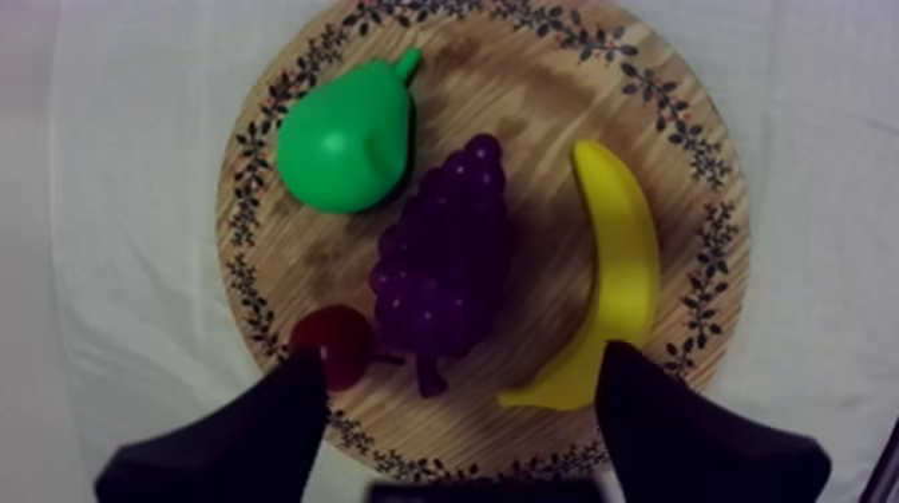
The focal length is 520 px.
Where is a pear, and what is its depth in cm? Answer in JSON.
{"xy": [344, 135], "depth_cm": 23.8}
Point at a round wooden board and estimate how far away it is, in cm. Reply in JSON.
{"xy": [547, 74], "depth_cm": 26.1}
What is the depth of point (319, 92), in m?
0.249
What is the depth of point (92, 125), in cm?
35.0
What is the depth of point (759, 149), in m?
0.245
